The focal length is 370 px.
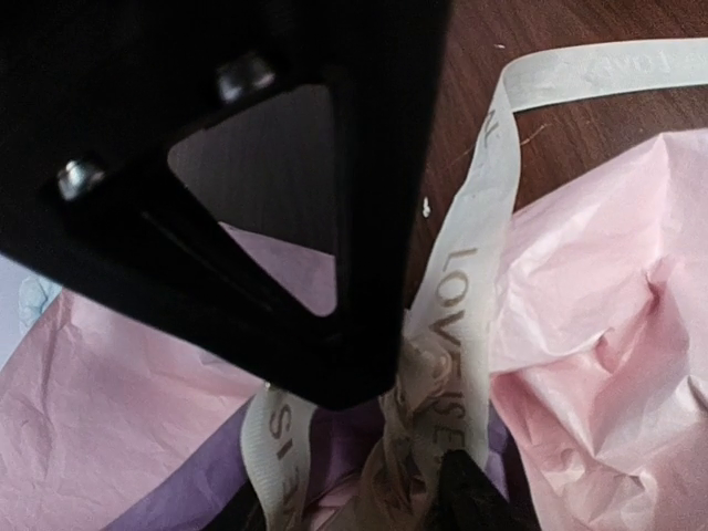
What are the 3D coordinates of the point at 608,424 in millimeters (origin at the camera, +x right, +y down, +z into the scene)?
(74, 44, 89)

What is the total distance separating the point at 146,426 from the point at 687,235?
0.219m

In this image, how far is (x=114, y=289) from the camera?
0.040 metres

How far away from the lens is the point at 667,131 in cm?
10.5

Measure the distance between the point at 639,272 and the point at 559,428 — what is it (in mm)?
57

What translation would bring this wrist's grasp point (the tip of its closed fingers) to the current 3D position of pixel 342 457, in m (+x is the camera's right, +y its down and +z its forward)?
(-0.008, 0.005, 0.016)

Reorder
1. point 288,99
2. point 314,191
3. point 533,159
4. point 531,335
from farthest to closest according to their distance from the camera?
point 288,99
point 314,191
point 533,159
point 531,335

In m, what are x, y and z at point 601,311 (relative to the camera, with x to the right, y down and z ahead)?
(0.074, 0.011, 0.099)

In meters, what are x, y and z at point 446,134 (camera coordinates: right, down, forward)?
(0.039, -0.066, 0.162)

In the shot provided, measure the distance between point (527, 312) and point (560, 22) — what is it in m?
0.150

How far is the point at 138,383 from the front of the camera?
0.146m

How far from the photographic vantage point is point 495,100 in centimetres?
14.7

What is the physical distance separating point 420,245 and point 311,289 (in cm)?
5.1

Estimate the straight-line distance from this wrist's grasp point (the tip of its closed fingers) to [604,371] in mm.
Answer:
80

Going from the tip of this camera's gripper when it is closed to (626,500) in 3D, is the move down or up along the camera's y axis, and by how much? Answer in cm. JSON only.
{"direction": "down", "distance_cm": 1.9}

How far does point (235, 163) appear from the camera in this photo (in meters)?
0.255

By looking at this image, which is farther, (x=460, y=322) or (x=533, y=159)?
(x=533, y=159)

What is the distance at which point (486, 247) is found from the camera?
9.2 centimetres

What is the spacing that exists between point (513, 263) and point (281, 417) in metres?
0.074

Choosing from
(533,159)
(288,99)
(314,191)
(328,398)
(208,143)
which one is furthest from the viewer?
(208,143)

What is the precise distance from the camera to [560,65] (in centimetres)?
13.3

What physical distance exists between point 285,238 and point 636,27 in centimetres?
21.7

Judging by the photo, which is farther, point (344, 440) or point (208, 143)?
point (208, 143)

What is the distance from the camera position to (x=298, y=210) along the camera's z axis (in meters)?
0.205

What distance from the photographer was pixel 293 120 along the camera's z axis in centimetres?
22.6

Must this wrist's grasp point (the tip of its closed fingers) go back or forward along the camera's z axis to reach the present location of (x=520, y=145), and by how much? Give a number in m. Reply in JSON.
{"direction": "forward", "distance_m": 0.047}
